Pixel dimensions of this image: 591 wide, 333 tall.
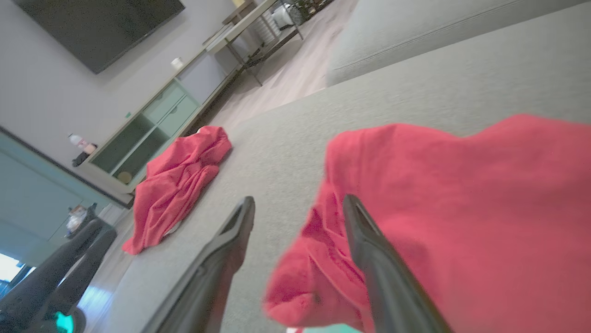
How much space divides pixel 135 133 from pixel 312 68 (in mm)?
1501

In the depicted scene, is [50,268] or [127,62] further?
[127,62]

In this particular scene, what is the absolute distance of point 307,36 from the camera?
2.213 m

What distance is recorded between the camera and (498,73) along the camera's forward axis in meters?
0.179

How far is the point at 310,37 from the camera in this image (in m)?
2.128

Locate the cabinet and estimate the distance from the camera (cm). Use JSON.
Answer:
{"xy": [152, 124], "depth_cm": 186.8}

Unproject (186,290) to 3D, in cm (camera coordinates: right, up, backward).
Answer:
(-3.0, -2.9, -6.3)

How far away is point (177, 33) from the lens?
232.7 cm

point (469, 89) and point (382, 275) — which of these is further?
point (469, 89)

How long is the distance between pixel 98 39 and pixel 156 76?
496mm

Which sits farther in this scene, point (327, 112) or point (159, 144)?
point (159, 144)

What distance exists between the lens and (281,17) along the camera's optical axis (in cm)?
293.0

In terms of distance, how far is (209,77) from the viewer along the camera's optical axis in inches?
88.79

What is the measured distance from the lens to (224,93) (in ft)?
8.989

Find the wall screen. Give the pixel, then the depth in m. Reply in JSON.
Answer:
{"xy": [97, 27], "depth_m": 1.766}

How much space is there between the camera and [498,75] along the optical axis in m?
0.178

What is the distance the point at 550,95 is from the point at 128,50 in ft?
8.870

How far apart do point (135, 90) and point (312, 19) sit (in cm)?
202.6

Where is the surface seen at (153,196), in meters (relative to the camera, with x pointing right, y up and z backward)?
(-0.214, -0.017, -0.342)
